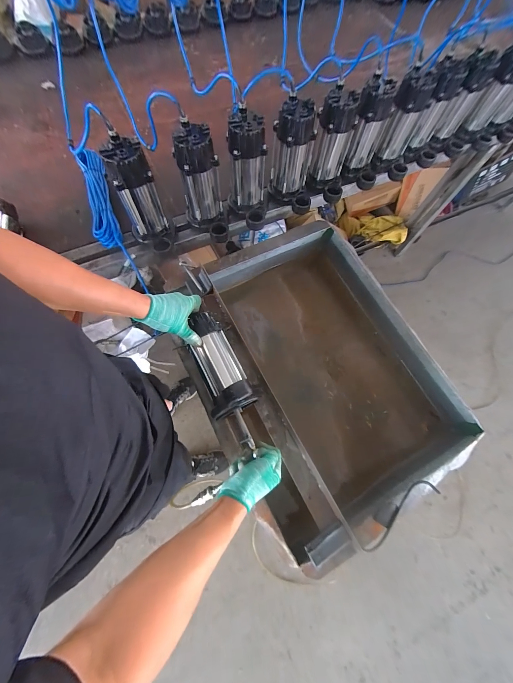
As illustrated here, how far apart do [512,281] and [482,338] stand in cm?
47.7

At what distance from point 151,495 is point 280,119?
869 mm

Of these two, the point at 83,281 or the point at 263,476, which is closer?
the point at 83,281

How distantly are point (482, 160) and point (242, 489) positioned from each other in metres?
1.553

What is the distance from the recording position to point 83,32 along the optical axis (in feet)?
3.067

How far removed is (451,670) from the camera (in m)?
1.016

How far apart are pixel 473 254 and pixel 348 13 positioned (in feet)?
4.793

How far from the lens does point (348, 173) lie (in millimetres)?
827

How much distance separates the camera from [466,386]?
1.427 meters

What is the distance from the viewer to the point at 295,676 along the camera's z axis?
3.312 feet

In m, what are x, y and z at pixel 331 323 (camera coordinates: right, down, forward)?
(0.255, -0.062, 0.860)

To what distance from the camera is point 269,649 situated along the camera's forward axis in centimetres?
103.3

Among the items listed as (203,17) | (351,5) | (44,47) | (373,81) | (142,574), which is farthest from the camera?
(351,5)

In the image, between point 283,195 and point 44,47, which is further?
point 44,47

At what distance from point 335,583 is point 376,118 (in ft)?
5.475

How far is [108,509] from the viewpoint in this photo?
1.070 ft

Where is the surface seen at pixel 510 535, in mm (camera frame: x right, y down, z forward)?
(1191, 911, 1186)

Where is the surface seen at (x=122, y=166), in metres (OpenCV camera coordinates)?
(-0.284, -0.372, 0.537)

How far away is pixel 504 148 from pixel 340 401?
5.392 feet

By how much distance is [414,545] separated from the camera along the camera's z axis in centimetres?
117.9

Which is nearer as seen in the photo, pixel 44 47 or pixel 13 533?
pixel 13 533

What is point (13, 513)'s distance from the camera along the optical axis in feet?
0.559

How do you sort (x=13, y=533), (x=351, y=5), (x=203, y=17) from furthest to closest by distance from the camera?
(x=351, y=5) → (x=203, y=17) → (x=13, y=533)
